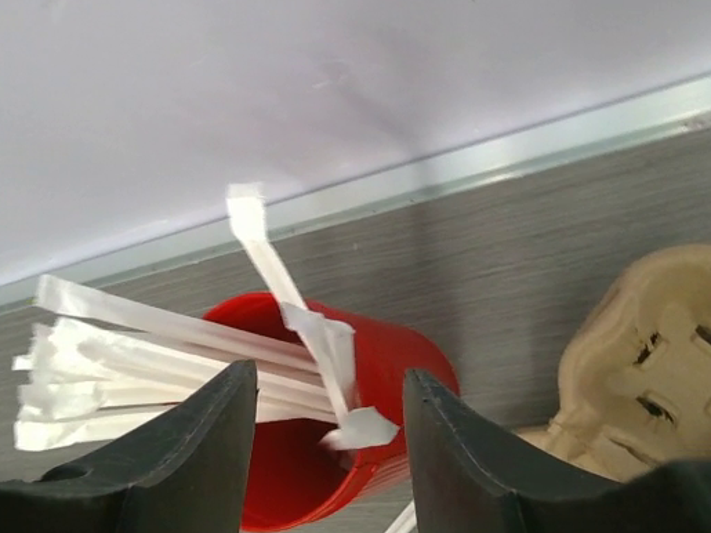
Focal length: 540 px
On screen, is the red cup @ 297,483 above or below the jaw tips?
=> The red cup @ 297,483 appears below the jaw tips in the 2D image.
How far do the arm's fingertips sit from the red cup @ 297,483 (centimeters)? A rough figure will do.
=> 15 centimeters from the fingertips.
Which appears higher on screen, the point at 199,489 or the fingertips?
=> The fingertips are higher in the picture.
